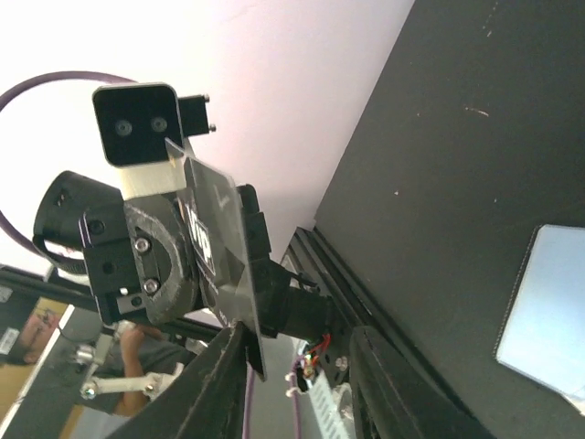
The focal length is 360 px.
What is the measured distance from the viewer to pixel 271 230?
2.519 ft

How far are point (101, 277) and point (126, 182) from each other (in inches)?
2.14

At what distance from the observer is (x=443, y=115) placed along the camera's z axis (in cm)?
41.7

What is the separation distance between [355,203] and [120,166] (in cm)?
41.3

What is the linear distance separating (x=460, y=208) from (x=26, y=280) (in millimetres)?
797

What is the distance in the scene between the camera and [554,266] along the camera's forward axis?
0.732 feet

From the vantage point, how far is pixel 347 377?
38.6 cm

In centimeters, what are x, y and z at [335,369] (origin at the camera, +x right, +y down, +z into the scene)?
(5.3, 17.2, 41.2)

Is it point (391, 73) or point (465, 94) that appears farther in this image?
point (391, 73)

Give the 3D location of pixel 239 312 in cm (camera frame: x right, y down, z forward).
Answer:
(-1.3, 2.4, 9.4)

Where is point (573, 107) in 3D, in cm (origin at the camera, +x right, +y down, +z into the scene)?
(21.1, -8.4, 26.3)

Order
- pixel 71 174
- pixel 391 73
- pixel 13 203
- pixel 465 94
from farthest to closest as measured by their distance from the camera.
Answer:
pixel 13 203 > pixel 391 73 > pixel 465 94 > pixel 71 174

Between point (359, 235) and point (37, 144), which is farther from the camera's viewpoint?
point (37, 144)

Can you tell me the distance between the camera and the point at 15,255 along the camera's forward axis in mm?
697

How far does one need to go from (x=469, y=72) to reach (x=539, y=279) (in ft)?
0.885

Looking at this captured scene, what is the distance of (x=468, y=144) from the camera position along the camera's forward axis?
0.357 metres

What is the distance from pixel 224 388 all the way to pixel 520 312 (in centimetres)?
23.0

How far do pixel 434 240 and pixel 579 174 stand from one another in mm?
135

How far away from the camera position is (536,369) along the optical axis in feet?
0.697

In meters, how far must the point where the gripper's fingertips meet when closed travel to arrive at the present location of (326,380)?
0.373

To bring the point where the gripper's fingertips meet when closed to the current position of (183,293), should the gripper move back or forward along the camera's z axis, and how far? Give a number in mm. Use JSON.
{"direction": "forward", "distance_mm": 54}

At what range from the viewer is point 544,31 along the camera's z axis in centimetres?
31.7

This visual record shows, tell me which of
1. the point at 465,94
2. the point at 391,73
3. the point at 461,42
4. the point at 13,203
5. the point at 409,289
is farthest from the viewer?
the point at 13,203

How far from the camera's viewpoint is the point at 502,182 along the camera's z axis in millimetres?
299

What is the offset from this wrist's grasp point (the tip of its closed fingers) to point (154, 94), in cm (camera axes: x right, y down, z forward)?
(-7.4, -10.0, 9.2)

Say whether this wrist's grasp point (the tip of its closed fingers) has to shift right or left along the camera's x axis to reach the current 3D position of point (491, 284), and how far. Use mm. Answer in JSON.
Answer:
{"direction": "right", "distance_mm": 153}

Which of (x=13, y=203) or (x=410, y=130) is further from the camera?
(x=13, y=203)
